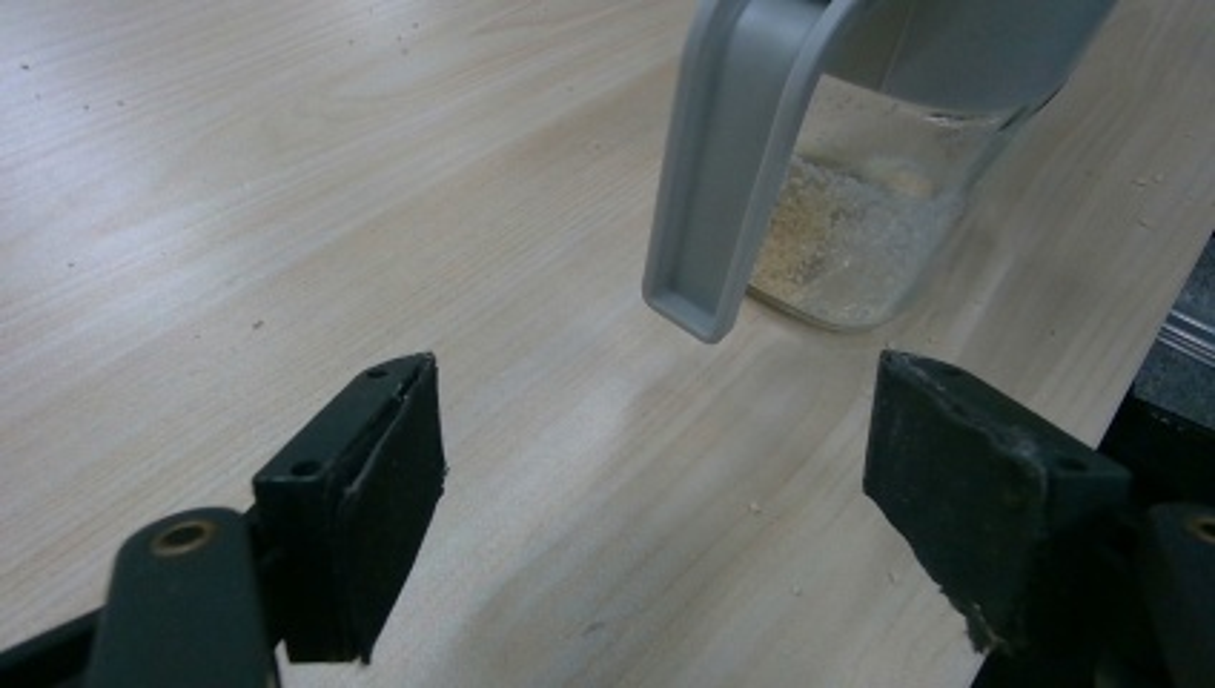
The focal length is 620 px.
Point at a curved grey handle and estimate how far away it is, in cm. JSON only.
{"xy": [757, 38], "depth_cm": 9.9}
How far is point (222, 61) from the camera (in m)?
0.25
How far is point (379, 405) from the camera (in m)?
0.08
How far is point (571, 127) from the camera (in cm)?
22.7
